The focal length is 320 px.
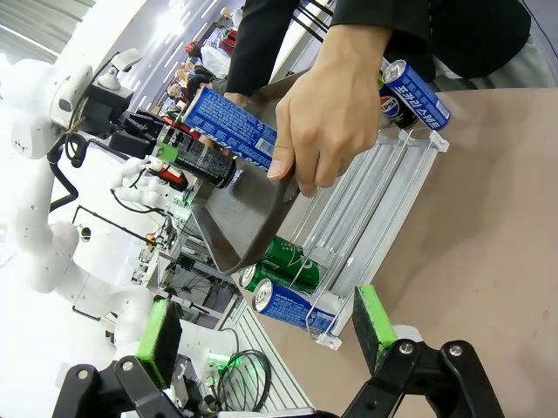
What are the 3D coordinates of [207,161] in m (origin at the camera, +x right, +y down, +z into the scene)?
(-0.114, -0.087, 0.487)

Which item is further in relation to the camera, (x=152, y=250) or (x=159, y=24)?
(x=159, y=24)

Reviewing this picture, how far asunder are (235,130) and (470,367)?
0.344 metres

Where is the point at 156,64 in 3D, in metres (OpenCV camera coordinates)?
(-1.828, -2.266, 4.099)

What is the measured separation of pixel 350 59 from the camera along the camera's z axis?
27.3 cm

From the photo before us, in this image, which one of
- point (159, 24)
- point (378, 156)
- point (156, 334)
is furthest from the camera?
point (159, 24)

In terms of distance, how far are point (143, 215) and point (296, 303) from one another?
127.11 inches

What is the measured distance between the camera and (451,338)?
0.320 metres

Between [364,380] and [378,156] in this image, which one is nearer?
[364,380]

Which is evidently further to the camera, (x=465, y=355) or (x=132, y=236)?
(x=132, y=236)

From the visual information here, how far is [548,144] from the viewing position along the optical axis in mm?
297

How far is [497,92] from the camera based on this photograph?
1.314ft

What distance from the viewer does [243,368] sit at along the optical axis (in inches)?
34.67

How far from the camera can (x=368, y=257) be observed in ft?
1.633

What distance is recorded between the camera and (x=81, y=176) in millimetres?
3194

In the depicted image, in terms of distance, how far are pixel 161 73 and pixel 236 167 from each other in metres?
4.559

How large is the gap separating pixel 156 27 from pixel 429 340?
4881 mm

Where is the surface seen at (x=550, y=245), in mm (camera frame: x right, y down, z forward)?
(301, 32, 259)

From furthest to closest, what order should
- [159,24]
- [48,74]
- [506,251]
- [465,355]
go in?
[159,24] > [48,74] > [506,251] > [465,355]

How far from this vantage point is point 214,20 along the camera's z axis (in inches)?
171.34

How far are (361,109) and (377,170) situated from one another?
31.5 centimetres

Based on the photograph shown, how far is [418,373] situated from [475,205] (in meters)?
0.364

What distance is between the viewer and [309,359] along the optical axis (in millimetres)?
504
